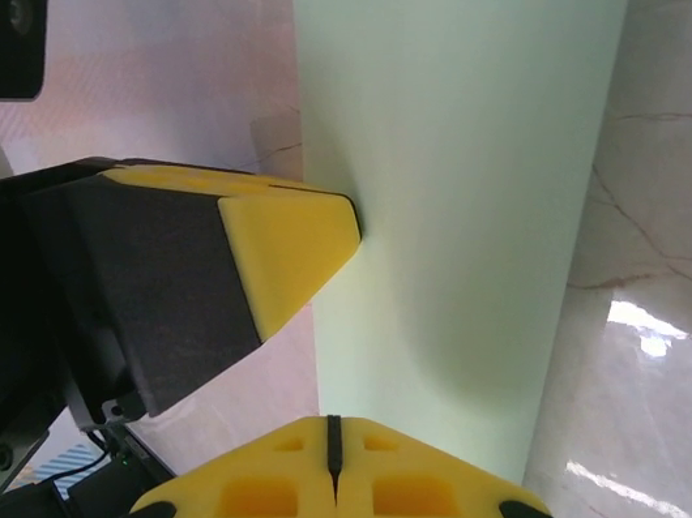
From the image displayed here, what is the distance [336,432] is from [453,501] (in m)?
0.02

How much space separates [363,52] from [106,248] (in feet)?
0.24

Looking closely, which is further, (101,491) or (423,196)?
(101,491)

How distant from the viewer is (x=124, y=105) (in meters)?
0.22

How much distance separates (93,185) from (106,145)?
0.17 m

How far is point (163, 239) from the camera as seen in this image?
111 millimetres

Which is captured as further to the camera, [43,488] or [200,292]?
[43,488]

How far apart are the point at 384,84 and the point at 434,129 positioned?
0.65 inches

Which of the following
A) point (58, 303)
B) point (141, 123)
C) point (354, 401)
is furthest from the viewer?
point (141, 123)

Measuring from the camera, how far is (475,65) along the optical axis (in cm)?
10.0

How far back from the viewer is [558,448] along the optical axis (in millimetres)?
123

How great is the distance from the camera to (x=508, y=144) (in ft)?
0.33

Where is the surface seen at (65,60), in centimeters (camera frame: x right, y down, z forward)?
(-14.3, -10.1, 25.3)

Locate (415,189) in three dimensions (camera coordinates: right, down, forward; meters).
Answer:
(0.017, -0.017, 0.123)

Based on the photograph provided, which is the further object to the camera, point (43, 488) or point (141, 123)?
point (43, 488)

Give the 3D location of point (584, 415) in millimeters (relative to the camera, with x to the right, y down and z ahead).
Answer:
(52, 34, 114)

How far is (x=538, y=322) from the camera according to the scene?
11.3 centimetres

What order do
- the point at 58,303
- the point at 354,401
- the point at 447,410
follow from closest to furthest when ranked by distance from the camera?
1. the point at 58,303
2. the point at 447,410
3. the point at 354,401

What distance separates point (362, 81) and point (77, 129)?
223mm

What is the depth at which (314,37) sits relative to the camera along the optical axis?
0.13 m

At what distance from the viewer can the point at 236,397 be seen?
0.845 feet

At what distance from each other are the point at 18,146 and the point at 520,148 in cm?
42.0

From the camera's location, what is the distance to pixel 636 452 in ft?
0.35
